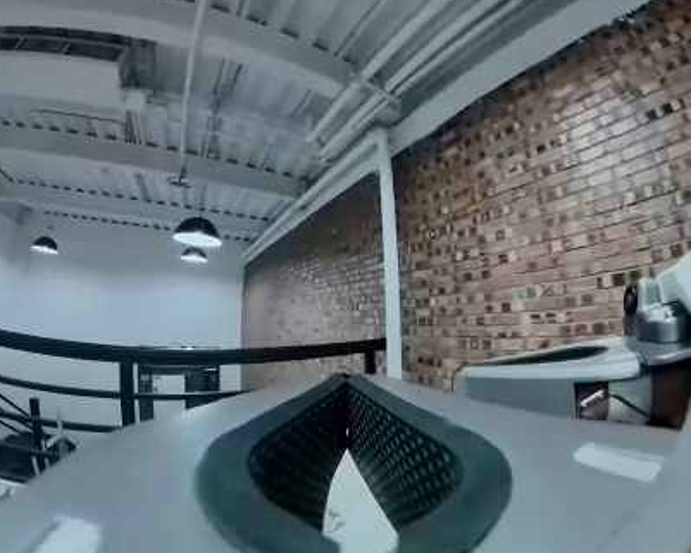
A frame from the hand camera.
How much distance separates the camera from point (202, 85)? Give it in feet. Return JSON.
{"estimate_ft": 5.6}
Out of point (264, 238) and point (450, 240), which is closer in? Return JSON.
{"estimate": "point (450, 240)"}
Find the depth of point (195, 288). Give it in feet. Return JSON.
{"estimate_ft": 18.2}
